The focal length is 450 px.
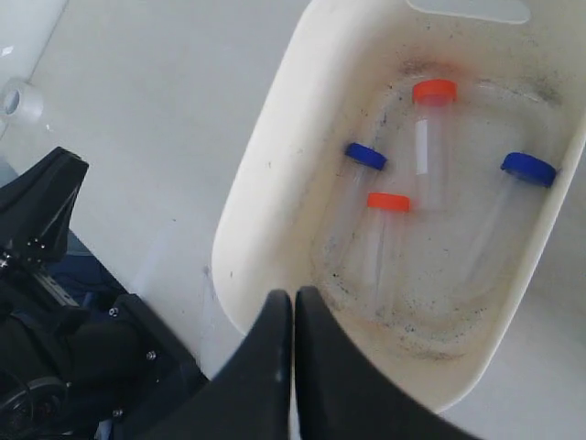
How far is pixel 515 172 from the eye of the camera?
0.343 meters

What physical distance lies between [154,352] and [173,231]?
0.129m

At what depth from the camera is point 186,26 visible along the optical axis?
0.550m

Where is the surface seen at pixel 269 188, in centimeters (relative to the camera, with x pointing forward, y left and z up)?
(32.6, 1.6, 0.9)

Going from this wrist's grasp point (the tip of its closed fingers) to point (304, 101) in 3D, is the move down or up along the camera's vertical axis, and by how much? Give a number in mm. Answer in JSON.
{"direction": "up", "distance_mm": 104}

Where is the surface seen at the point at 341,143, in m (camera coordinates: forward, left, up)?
(0.391, -0.043, 0.050)

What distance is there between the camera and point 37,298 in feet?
1.080

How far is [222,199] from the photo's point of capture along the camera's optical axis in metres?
0.482

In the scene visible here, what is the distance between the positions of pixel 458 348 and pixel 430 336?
0.021 meters

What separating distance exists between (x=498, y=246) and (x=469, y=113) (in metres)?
0.110

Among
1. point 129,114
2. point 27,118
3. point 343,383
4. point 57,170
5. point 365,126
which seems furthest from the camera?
point 27,118

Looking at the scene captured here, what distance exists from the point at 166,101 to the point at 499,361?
44.0 cm

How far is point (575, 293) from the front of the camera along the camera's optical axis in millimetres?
319

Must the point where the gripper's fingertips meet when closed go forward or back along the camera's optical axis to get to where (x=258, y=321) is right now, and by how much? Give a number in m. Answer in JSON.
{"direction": "back", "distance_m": 0.022}

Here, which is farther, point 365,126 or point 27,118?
point 27,118

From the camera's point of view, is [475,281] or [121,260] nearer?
[475,281]

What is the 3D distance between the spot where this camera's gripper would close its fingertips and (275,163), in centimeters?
21.2

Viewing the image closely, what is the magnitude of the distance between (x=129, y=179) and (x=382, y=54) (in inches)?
13.54

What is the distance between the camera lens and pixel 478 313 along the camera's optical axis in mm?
344

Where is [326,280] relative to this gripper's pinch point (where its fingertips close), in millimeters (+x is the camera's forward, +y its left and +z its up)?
(283, -31, -40)

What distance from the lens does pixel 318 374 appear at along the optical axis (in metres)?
0.078

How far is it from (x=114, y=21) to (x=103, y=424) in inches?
19.53

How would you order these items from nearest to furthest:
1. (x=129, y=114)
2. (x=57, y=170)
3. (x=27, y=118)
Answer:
(x=57, y=170), (x=129, y=114), (x=27, y=118)

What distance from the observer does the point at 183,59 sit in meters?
0.544

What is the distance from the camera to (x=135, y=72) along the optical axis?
582 millimetres

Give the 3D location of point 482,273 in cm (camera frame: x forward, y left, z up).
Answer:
(34.8, -14.6, -5.6)

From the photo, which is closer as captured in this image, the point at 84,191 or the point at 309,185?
the point at 309,185
